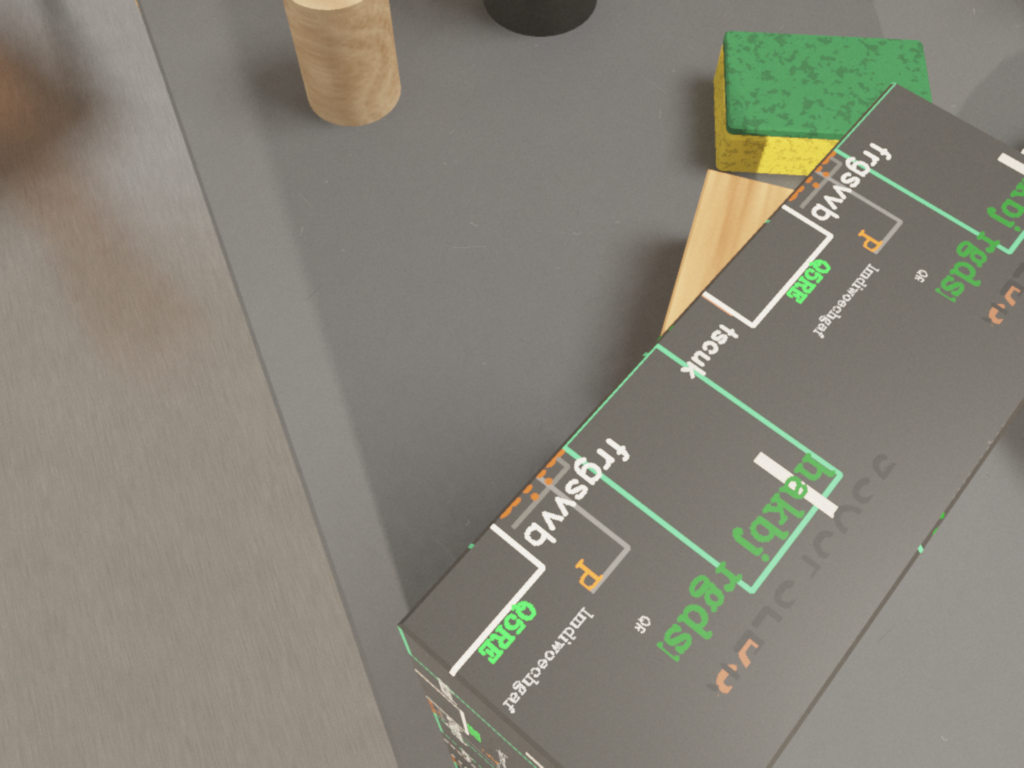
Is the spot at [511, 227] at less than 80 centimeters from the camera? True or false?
true
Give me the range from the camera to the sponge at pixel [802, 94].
44.8 centimeters
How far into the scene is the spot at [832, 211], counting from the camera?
20.1 centimeters
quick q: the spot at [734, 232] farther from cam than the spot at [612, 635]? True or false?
true
